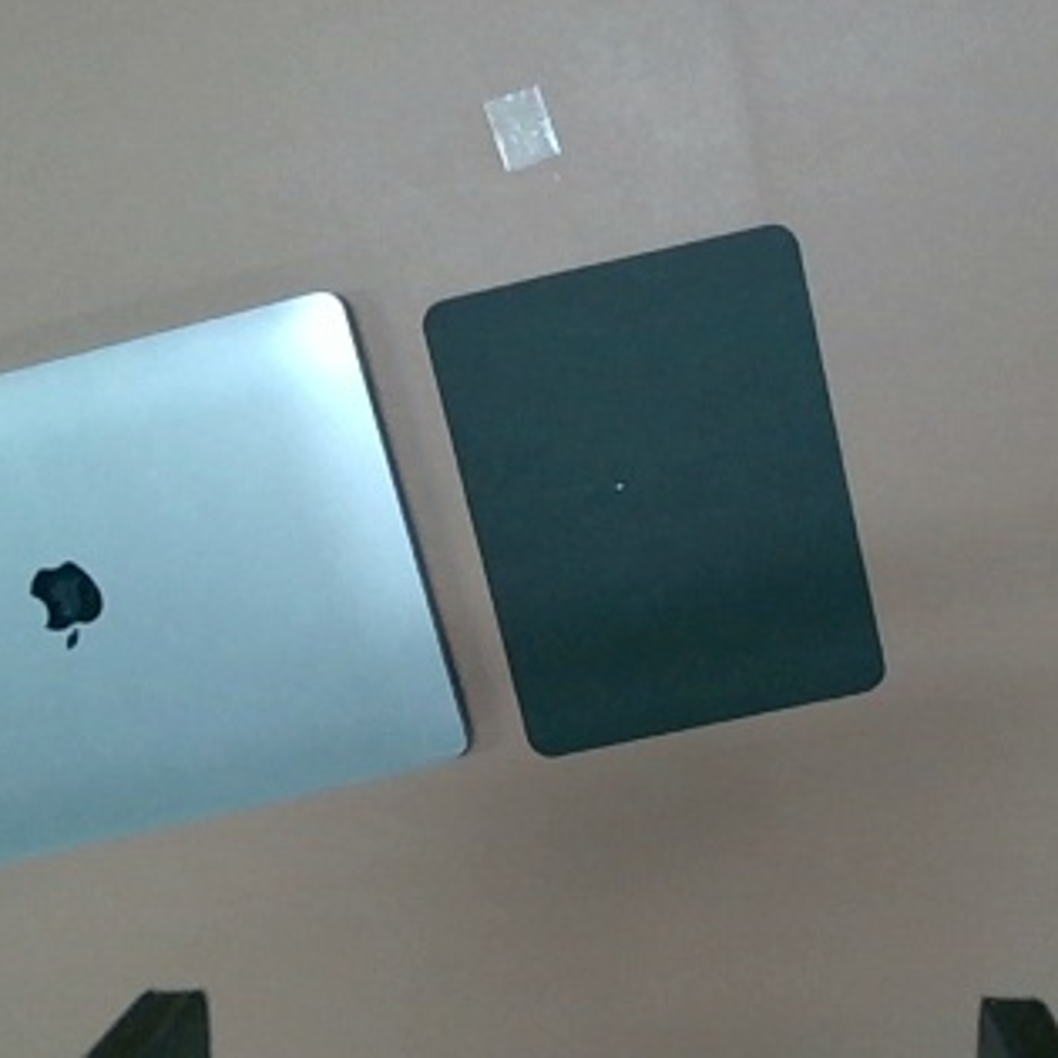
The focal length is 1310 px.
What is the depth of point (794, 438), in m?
0.558
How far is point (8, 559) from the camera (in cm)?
56.5
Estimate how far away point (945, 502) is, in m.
0.561
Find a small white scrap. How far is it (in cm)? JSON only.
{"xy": [522, 125], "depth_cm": 53.7}
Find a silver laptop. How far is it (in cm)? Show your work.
Location: (89, 596)
Edges: (16, 374), (134, 832)
Size in pixels = √((134 − 16)² + (832 − 374)²) = 473 px
Actual size ≈ 21.0 cm
Distance = focal length × actual size / size in pixels = 1310 × 21.0 / 473 = 58.2 cm
